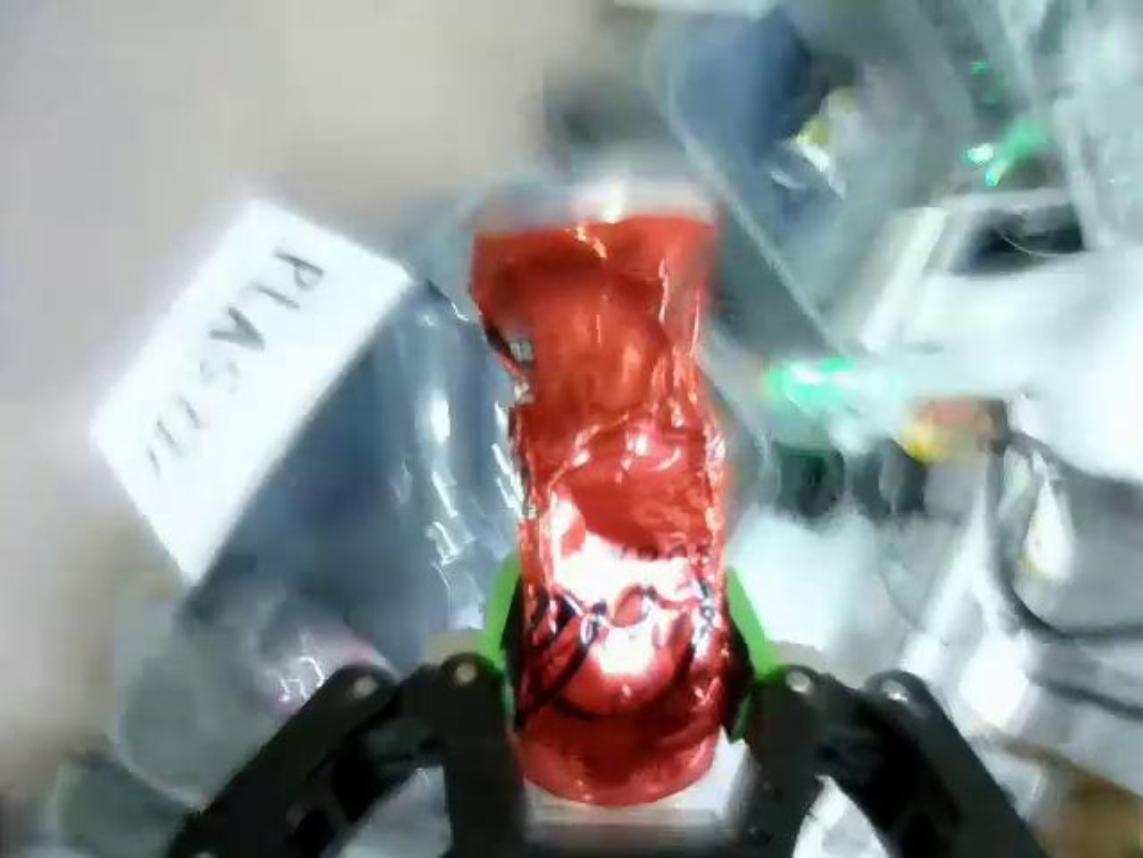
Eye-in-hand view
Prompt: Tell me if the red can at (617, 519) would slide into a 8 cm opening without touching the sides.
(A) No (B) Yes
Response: (B)

